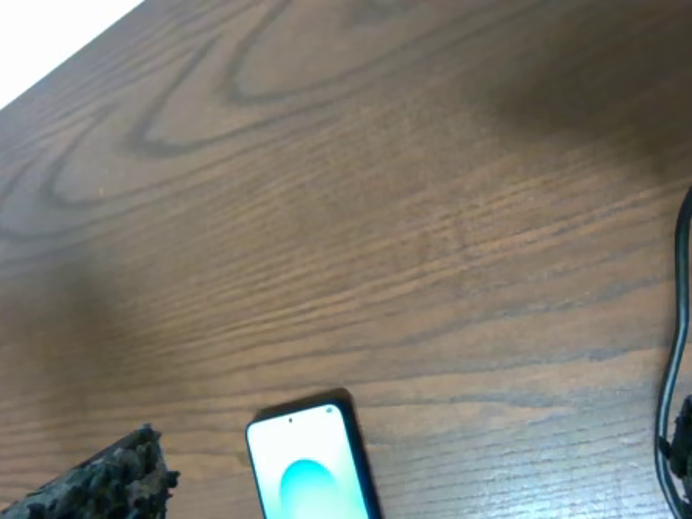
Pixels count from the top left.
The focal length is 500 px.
What is the remaining forward travel for the fingers to reach the phone at x=317, y=493? Tell me briefly. About 0.135 m.
What's the left-right separation from the fingertips to the phone at x=317, y=493? Tell me briefly. 0.048 m to the left to line up with the phone at x=317, y=493.
camera image wise should i go up or down to be aiming at the phone at x=317, y=493
Tell me briefly. Down, as the camera sees it.
